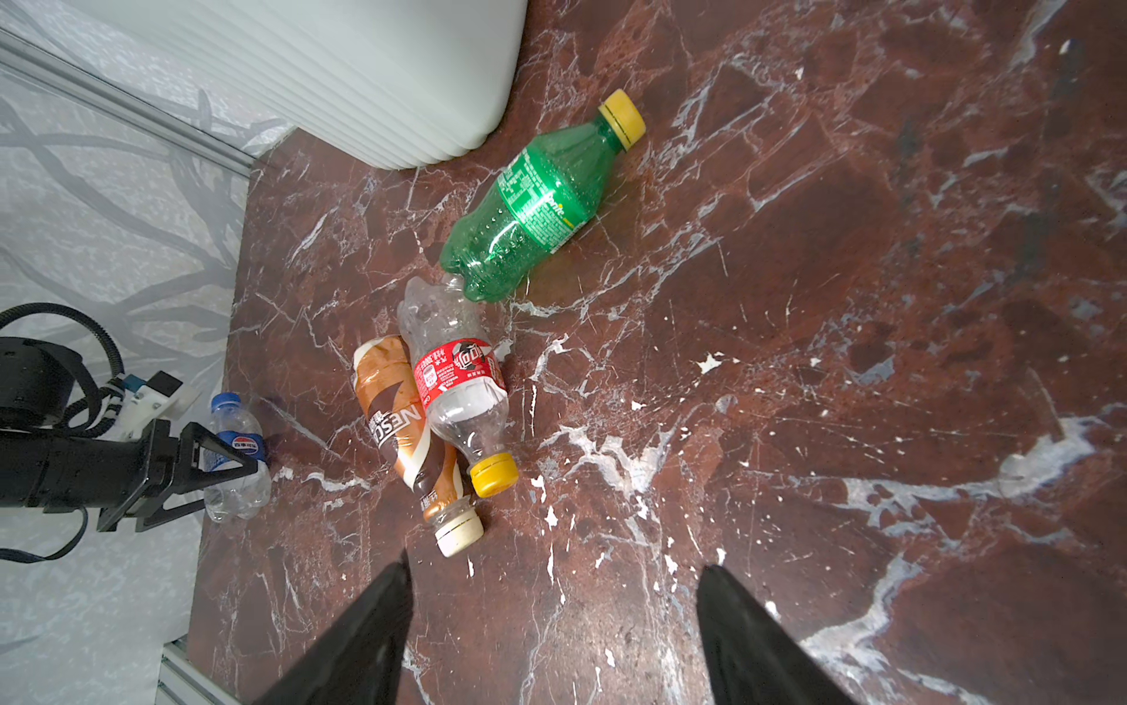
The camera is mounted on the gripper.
The width of the dimpled green bottle is 5.8 centimeters.
Seen from the camera, the dimpled green bottle lies at a depth of 24.8 centimeters.
From where the picture was taken, the yellow cap at (616, 108) is about 24.2 centimeters away.
The real-world length of the dimpled green bottle comes to approximately 15.1 centimeters.
